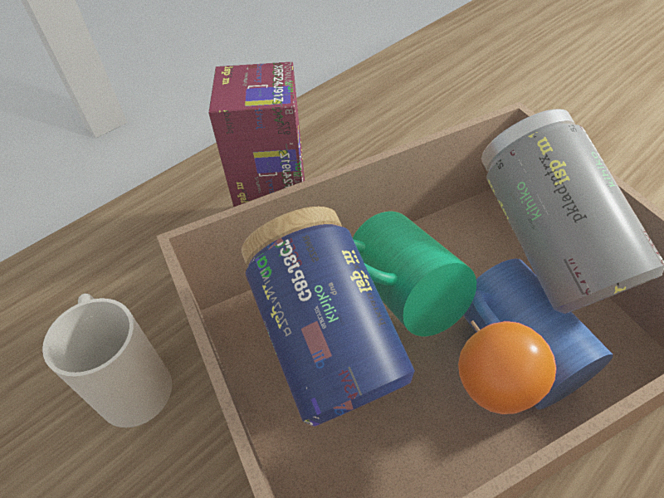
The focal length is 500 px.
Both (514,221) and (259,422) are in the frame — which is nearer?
(514,221)

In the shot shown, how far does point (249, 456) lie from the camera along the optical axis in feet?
1.02

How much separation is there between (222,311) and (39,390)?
0.605 ft

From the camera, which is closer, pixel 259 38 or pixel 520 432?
pixel 520 432

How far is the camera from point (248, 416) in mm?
447

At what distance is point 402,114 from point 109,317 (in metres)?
0.49

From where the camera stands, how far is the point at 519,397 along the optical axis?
1.084 ft

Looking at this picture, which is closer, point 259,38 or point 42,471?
point 42,471

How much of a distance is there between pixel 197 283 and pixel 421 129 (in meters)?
0.39

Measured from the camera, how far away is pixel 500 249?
0.56m

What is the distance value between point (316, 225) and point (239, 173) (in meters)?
0.17

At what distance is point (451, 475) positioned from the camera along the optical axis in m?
0.41

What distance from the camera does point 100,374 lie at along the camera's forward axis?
37.0 centimetres

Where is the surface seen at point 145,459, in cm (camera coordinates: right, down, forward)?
(-16.1, 18.2, 42.9)

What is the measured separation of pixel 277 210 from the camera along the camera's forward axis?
1.534 ft

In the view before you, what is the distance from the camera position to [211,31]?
214.0 cm

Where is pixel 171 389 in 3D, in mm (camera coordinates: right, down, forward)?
(-152, 133, 468)
